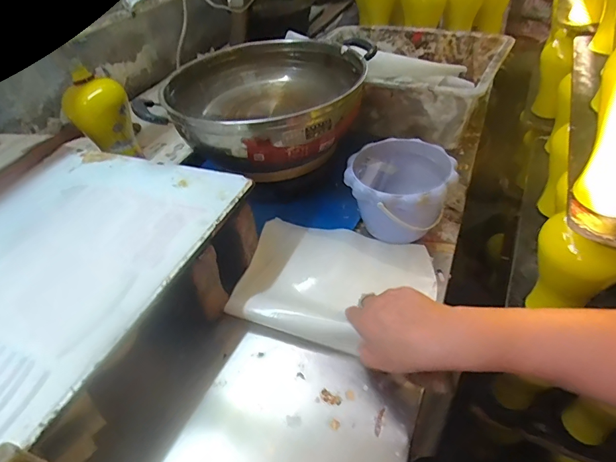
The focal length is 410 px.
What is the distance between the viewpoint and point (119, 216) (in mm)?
543

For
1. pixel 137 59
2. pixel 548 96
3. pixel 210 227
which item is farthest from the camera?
pixel 137 59

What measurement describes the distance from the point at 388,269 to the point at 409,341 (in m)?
0.19

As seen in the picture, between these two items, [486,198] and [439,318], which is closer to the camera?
[439,318]

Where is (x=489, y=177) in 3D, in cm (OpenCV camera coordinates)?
(52.3, -15.4, 118.5)

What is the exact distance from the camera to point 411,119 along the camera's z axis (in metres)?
0.80

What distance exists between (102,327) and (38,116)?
74.3cm

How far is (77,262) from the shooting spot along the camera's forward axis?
49.0 centimetres

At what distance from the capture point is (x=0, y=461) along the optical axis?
30.1cm

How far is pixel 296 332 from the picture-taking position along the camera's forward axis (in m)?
0.52

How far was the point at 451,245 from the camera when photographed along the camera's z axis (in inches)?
24.76

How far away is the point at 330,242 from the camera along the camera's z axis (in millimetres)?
632

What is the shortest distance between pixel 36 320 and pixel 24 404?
0.315 feet

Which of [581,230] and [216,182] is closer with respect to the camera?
[581,230]

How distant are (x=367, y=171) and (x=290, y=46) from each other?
293mm

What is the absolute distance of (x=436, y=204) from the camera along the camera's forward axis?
565mm

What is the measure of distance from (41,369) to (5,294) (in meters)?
0.13

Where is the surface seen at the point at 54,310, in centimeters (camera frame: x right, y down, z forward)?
(-26.9, 8.4, 43.7)

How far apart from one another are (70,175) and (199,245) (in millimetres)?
297

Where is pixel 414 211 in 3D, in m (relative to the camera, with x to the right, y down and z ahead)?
(0.145, -0.027, 0.559)

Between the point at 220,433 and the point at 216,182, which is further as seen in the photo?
the point at 220,433

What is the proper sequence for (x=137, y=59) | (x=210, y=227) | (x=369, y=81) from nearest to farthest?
(x=210, y=227)
(x=369, y=81)
(x=137, y=59)

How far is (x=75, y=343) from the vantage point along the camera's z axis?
0.40 metres
